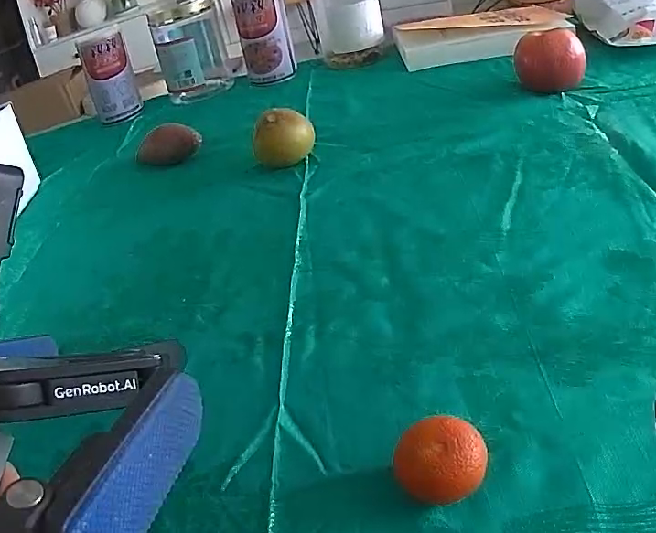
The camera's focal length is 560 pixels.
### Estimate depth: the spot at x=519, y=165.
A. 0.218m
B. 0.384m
B.

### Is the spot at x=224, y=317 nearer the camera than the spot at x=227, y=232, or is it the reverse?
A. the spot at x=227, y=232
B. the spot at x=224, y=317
B.

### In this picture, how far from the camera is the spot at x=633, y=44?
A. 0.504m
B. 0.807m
A.

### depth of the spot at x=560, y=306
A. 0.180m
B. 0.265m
B.

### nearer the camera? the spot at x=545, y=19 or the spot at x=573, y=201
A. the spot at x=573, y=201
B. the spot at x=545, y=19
A.

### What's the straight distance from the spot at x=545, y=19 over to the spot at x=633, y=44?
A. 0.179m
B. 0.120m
B.

